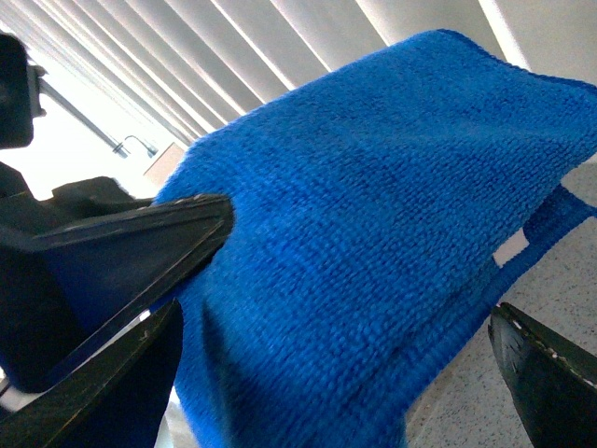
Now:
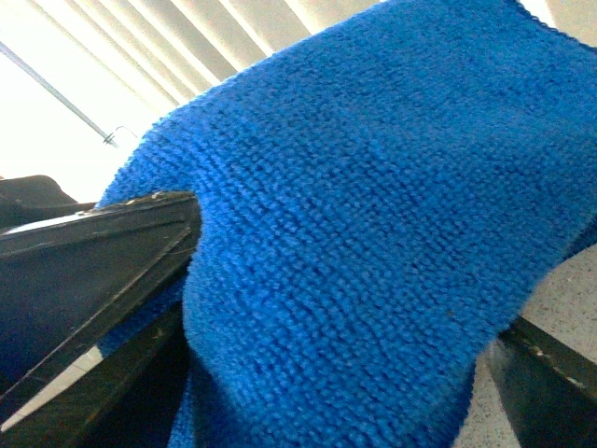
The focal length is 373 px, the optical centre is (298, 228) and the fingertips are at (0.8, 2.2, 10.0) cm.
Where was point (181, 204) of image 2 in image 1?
[216, 204]
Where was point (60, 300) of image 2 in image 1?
[125, 273]
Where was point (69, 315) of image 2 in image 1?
[131, 284]
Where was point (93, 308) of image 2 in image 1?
[151, 279]
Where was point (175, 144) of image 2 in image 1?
[216, 158]
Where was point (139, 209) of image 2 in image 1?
[185, 207]
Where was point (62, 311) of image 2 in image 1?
[126, 281]
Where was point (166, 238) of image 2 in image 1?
[205, 228]
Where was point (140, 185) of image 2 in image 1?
[186, 188]
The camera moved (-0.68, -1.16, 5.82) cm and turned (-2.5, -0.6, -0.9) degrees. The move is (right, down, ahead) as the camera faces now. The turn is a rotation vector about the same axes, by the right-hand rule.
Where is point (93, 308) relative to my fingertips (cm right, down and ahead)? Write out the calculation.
Match in image 1: (151, 279)
Lens distortion: small
With the camera's turn undone = (151, 279) rotated by (2.5, 0.6, 0.9) degrees = (156, 260)
Disparity in x = 156 − 93 = 63 px
Pixels from centre = 156 − 298 = -142 px
Depth = (focal length × move right − pixels from centre × move ahead) / disparity = (373 × (-0.68) − (-142) × 5.82) / 63 = (-253.64 − (-826.44)) / 63 = 572.8 / 63 = 9.1 cm
Right of the camera = (x − centre x) × depth / focal length = (93 − 298) × 9.1 / 373 = -5.0 cm
Down from the camera = (y − centre y) × depth / focal length = (308 − 228) × 9.1 / 373 = 2.0 cm
From the fingertips = (right, down, depth) − fingertips = (-5.0, 2.0, 9.1) − (0.8, 2.2, 10.0) = (-5.8, -0.2, -0.9) cm
Would the fingertips close on that exact spot? no
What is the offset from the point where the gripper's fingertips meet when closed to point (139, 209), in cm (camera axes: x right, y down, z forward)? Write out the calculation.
Match in image 1: (185, 207)
Lens distortion: small
With the camera's turn undone = (185, 207) rotated by (2.5, 0.6, 0.9) degrees = (189, 189)
Disparity in x = 189 − 139 = 50 px
Pixels from centre = 189 − 298 = -109 px
Depth = (focal length × move right − pixels from centre × move ahead) / disparity = (373 × (-0.68) − (-109) × 5.82) / 50 = (-253.64 − (-634.38)) / 50 = 380.74 / 50 = 7.6 cm
Right of the camera = (x − centre x) × depth / focal length = (139 − 298) × 7.6 / 373 = -3.2 cm
Down from the camera = (y − centre y) × depth / focal length = (209 − 228) × 7.6 / 373 = -0.4 cm
From the fingertips = (right, down, depth) − fingertips = (-3.2, -0.4, 7.6) − (0.8, 2.2, 10.0) = (-4.0, -2.6, -2.4) cm
Would the fingertips close on that exact spot? no
